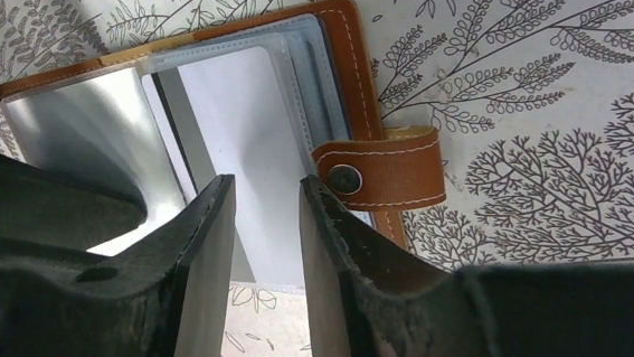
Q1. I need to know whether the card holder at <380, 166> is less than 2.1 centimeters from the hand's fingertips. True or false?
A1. False.

